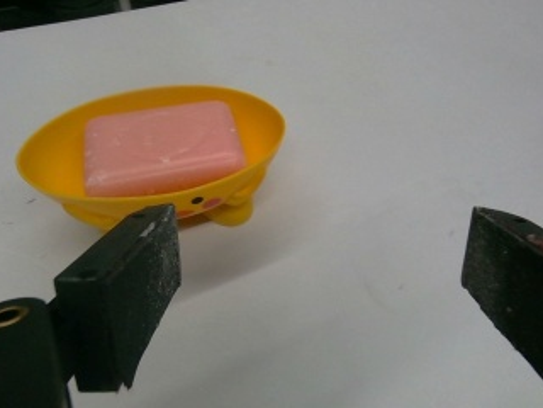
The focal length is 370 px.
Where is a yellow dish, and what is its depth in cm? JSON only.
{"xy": [48, 158], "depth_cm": 18.3}
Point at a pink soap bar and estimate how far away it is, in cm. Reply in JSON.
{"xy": [167, 148], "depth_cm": 17.8}
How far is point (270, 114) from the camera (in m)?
0.20
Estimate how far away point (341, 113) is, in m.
0.29
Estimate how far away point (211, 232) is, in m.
0.22
